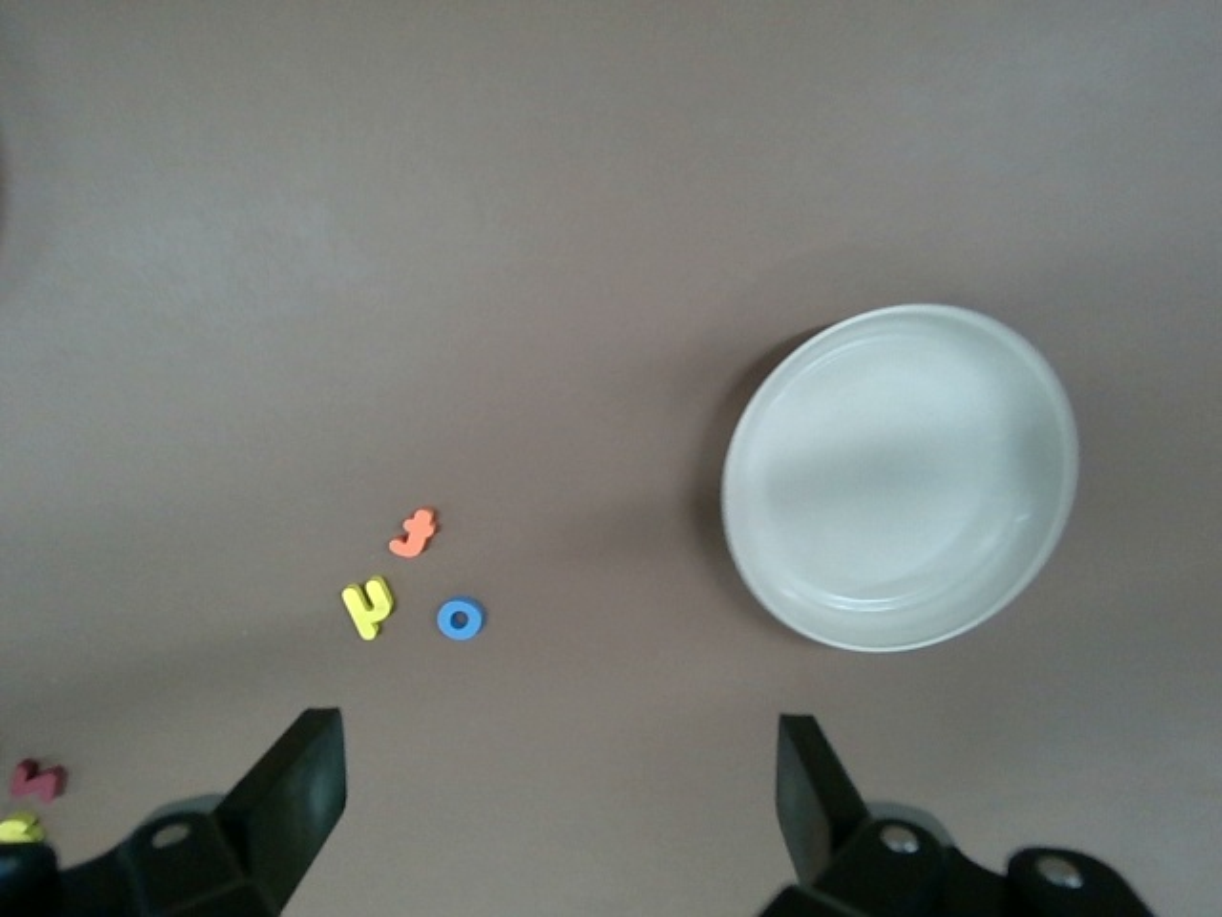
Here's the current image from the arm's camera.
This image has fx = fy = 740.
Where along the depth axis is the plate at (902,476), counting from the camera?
Approximately 0.423 metres
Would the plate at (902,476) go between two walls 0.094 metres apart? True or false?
False
